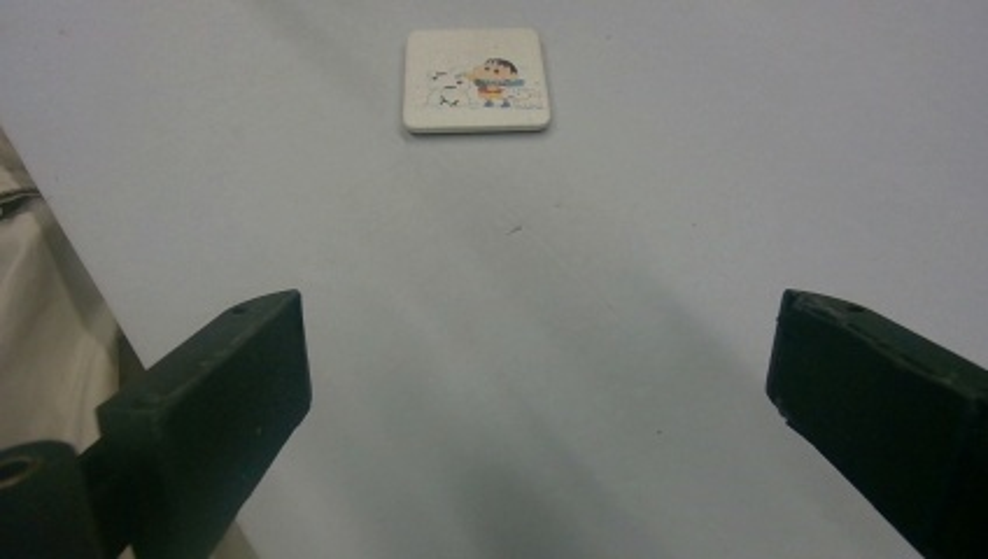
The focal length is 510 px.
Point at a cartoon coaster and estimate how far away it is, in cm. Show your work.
Location: (474, 73)
Endpoints: (406, 80), (544, 80)
Size in the image = 544 − 406 = 138 px
True size ≈ 5.6 cm
Distance = focal length × true size ÷ size in the image = 510 × 5.6 ÷ 138 = 20.7 cm
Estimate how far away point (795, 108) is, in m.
0.209
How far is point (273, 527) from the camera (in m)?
0.136
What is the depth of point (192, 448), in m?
0.063
